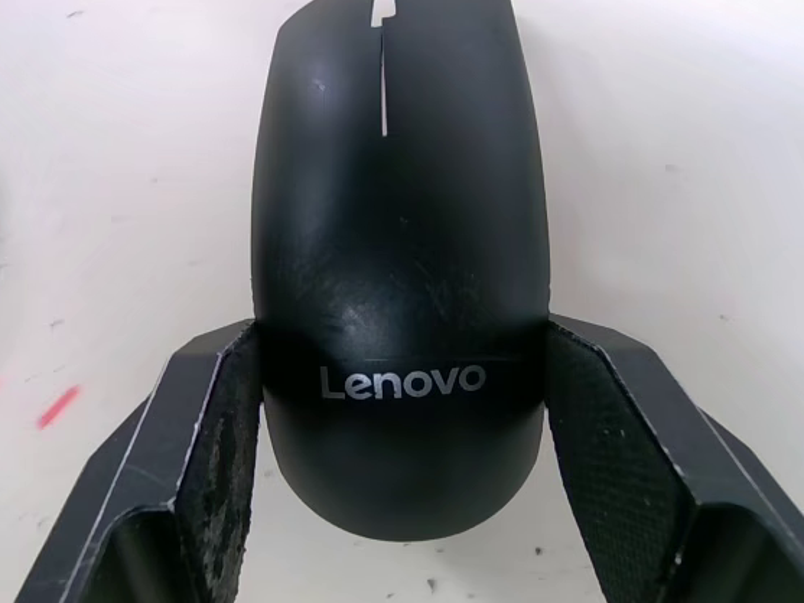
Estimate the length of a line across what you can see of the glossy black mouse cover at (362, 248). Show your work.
True size ≈ 5.0 cm
Edge pixels: (253, 248), (547, 248)
Apparent size = 547 - 253 = 294 px
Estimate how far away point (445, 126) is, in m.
0.091
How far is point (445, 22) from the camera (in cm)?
9.8
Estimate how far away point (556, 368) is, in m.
0.086
